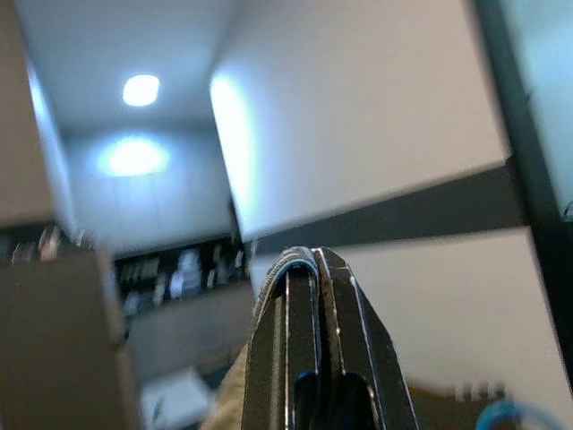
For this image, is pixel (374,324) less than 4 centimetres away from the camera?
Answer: nope
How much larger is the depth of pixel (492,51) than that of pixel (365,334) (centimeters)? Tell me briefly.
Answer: Something like 75.1 centimetres.
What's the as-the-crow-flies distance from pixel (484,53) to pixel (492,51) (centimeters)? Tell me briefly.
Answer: Straight line: 1.7 centimetres.
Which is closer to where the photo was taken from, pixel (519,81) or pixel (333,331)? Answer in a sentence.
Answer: Pixel (333,331) is closer to the camera.
